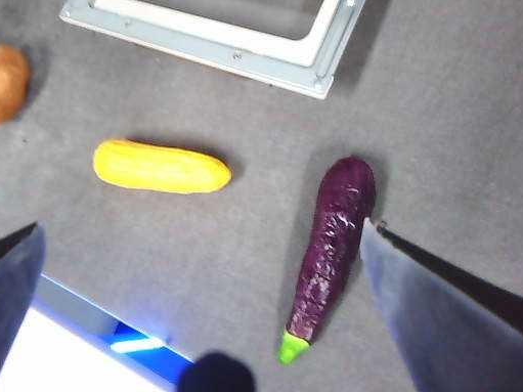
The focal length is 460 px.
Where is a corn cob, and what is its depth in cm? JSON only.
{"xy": [163, 168], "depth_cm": 41.1}
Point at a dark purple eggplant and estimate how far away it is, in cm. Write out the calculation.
Position in the image: (335, 250)
Edges: (309, 345), (356, 157)
Apparent size = √((356 − 309)² + (345 − 157)²) = 194 px
Real size ≈ 15.0 cm
Distance from the camera = focal length × real size ÷ apparent size = 460 × 15.0 ÷ 194 = 35.6 cm
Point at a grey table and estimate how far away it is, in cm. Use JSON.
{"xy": [448, 104], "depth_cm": 38.2}
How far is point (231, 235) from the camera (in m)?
0.417
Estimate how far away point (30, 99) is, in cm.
53.0
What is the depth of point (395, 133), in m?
0.392
